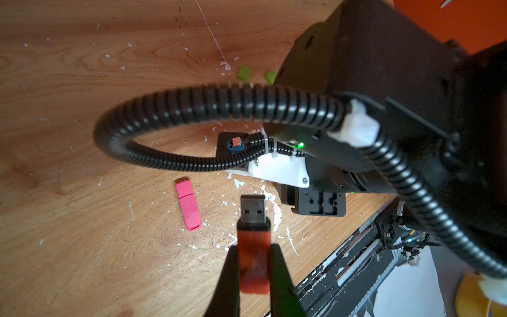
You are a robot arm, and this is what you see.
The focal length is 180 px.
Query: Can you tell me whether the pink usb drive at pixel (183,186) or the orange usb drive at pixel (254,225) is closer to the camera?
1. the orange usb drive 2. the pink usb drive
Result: 1
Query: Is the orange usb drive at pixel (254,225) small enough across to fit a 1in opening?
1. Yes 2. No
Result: 1
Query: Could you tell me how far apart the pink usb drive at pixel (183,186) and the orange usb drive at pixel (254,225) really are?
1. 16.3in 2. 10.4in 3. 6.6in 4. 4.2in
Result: 3
